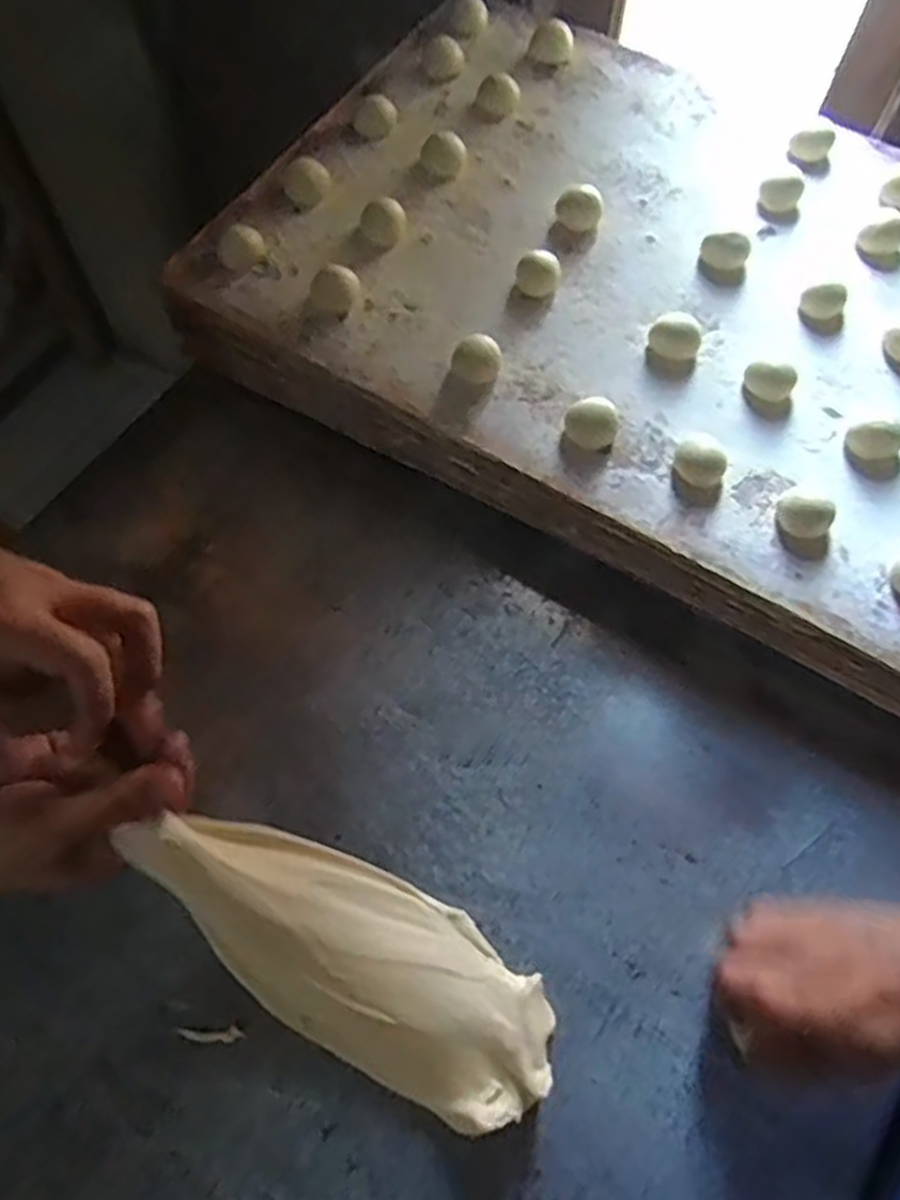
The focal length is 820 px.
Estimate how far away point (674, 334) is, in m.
0.55
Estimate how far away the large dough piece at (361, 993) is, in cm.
41.8
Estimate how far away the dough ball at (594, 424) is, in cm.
51.9
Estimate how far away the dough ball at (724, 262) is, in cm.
58.5
